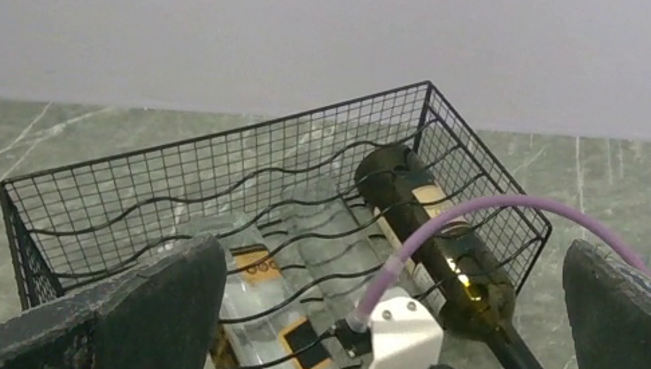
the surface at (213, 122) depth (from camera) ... 0.721 m
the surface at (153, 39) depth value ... 0.667 m
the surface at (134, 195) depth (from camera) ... 0.635 m
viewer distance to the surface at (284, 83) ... 0.708 m
